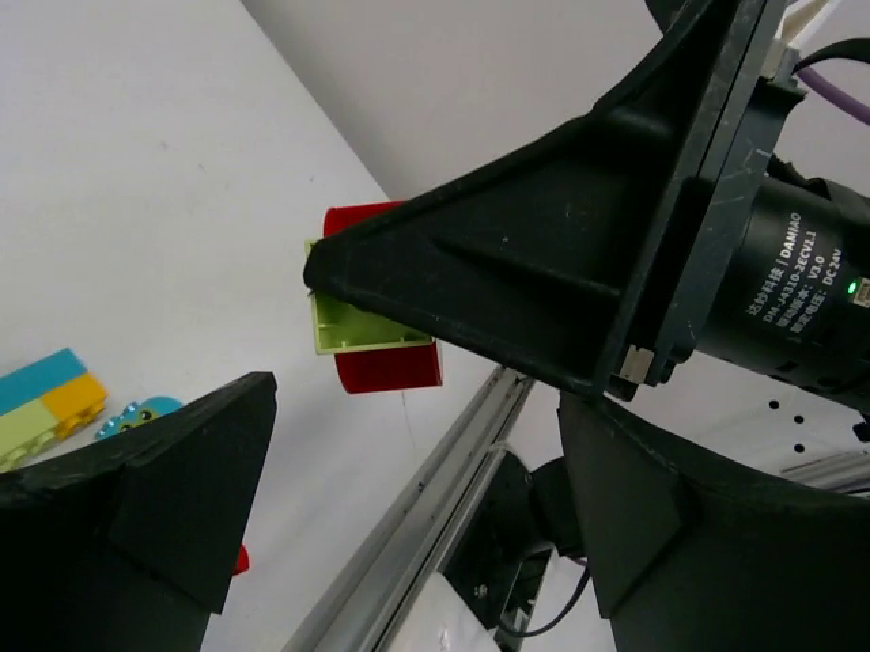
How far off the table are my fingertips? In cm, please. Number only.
27.6
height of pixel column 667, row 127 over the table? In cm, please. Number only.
36.2
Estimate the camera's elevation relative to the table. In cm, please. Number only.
37.0
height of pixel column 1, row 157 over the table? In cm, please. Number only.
0.0
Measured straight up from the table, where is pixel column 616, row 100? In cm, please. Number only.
35.7
